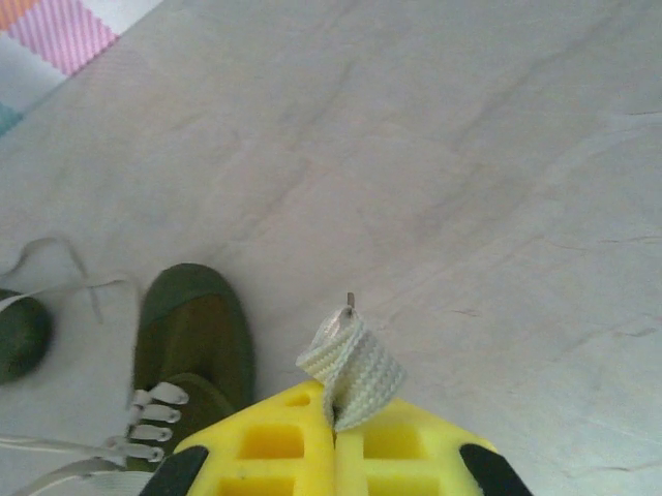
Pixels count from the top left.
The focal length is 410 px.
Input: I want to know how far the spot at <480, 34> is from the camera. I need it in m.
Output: 0.313 meters
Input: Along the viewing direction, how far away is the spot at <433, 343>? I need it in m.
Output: 0.269 meters
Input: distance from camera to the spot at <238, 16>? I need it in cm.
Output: 42.5 centimeters
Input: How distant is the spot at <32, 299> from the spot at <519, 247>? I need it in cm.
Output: 44.7 centimeters
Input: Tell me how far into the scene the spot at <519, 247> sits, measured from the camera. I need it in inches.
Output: 10.4 inches
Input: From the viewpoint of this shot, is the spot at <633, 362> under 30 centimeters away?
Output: yes
